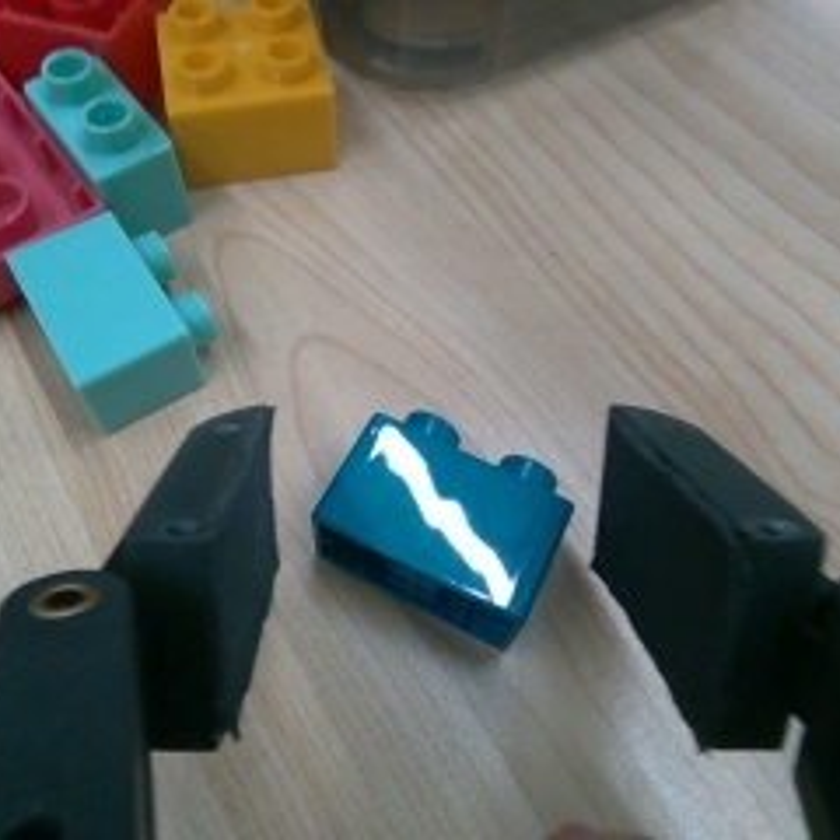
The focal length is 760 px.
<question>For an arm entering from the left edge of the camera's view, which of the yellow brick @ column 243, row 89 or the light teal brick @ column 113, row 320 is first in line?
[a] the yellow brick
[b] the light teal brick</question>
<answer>b</answer>
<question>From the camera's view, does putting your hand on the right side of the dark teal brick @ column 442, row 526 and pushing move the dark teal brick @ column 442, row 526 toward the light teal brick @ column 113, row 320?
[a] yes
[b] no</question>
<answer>a</answer>
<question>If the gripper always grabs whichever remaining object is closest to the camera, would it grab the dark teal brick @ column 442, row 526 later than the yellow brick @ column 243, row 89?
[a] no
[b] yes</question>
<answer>a</answer>
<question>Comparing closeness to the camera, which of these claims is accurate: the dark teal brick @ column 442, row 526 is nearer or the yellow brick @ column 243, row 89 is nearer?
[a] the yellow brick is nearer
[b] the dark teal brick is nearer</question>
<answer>b</answer>
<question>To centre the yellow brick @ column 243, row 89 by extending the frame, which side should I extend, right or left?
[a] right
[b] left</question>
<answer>b</answer>
